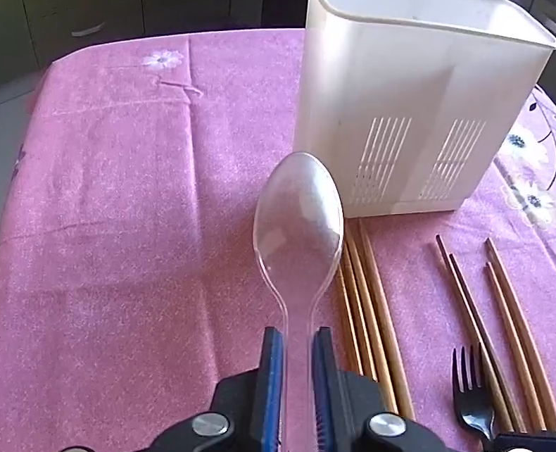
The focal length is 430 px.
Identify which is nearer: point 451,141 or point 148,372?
point 148,372

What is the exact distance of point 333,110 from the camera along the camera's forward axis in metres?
0.223

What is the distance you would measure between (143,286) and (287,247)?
155 millimetres

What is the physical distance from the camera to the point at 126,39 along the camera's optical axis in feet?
5.348

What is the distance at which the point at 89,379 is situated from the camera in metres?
0.222

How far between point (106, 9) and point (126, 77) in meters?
1.388

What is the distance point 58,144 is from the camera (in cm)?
33.7

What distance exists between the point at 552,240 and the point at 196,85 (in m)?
0.352

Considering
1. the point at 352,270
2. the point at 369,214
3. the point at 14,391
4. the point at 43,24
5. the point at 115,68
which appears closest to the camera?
the point at 14,391

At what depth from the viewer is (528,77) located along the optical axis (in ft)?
0.701

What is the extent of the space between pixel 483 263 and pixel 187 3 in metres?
1.760

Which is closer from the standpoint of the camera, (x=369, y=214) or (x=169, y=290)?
(x=169, y=290)

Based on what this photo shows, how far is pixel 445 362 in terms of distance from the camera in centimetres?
24.6

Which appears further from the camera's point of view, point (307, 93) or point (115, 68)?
point (115, 68)

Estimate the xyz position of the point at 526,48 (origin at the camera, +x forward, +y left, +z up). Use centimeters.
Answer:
(19.5, -13.5, 9.8)

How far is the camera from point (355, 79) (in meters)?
0.206

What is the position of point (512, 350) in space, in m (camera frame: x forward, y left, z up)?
(0.249, -0.156, -0.083)

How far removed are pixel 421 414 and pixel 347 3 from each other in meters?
0.243

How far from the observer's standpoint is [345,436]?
0.076 m

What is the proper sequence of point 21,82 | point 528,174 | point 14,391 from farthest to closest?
point 21,82, point 528,174, point 14,391

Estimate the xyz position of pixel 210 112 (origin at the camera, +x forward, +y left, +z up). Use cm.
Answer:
(37.1, 6.0, 10.0)

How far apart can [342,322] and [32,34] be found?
169.4 centimetres

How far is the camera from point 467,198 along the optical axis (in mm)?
332
